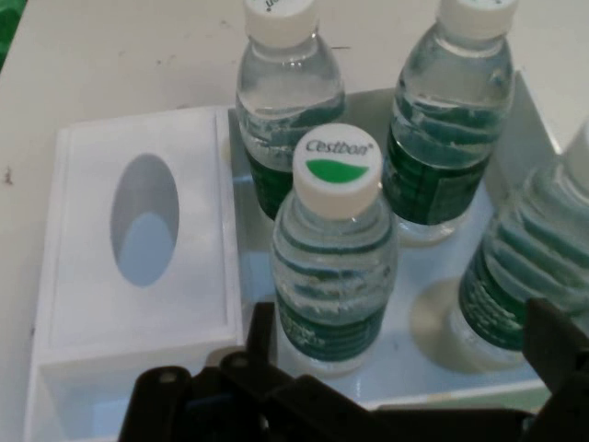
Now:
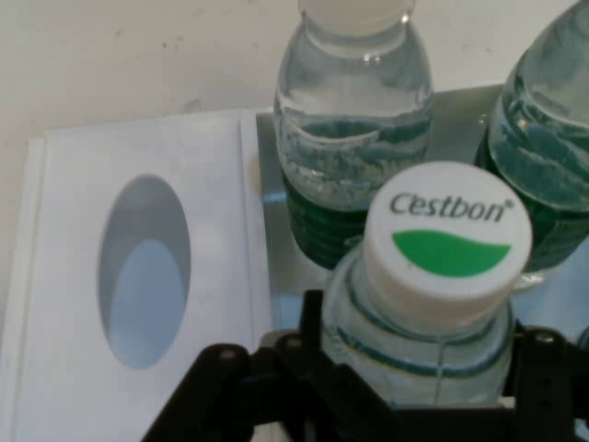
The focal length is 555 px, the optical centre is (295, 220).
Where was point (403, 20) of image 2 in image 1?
[313, 35]
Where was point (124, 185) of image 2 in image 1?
[129, 162]
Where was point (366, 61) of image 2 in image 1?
[293, 65]
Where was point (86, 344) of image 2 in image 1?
[104, 272]
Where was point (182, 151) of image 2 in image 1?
[173, 137]
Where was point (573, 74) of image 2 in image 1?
[432, 74]
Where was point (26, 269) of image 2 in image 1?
[58, 221]
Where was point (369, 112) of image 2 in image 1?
[298, 100]
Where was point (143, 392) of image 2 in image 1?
[145, 302]
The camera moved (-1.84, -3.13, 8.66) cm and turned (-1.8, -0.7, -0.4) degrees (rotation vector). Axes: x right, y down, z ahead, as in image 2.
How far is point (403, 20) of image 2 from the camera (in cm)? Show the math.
In image 1: (313, 35)
Lens distortion: small
With the camera's turn undone = (313, 35) rotated by (1.8, 0.7, 0.4) degrees = (321, 15)
Shift in x = 321 - 403 = -82 px
Pixels from centre = 321 - 295 = 26 px
Depth = (focal length * move right - pixels from centre * move ahead) / shift = (555 * (-1.84) - 26 * 8.66) / (-82) = (-1021.2 - 225.16) / (-82) = -1246.36 / (-82) = 15.2 cm
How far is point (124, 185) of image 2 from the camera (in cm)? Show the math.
In image 1: (129, 162)
Lens distortion: small
With the camera's turn undone = (129, 162) rotated by (1.8, 0.7, 0.4) degrees = (136, 143)
Shift in y = 143 - 185 = -42 px
Pixels from centre = 143 - 220 = -77 px
Depth = (focal length * move down - pixels from centre * move ahead) / shift = (555 * (-3.13) - (-77) * 8.66) / (-42) = (-1737.15 - (-666.82)) / (-42) = -1070.33 / (-42) = 25.5 cm
